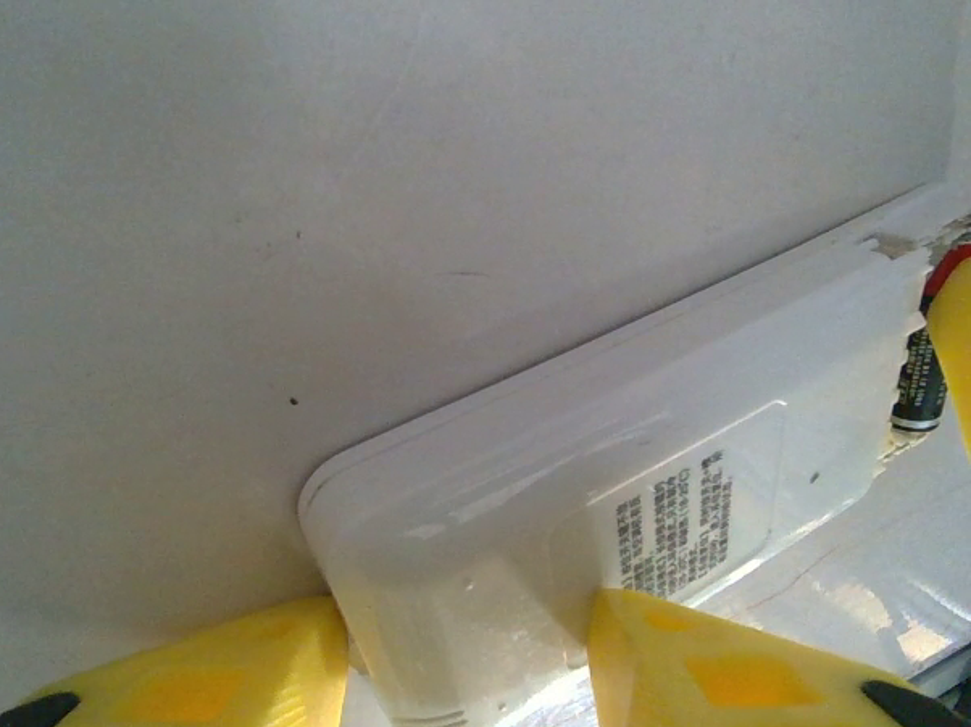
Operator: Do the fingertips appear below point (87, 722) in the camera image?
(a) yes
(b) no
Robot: (b)
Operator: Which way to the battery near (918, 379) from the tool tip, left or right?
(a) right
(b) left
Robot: (a)
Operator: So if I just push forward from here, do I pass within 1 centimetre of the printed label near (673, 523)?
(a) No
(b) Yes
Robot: (a)
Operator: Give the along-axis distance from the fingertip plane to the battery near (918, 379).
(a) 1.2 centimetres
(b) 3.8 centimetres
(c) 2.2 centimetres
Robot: (b)
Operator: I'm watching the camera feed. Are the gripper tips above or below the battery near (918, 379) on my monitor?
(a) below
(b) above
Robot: (a)
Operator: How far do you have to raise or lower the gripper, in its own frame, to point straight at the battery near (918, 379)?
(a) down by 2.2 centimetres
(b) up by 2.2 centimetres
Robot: (b)
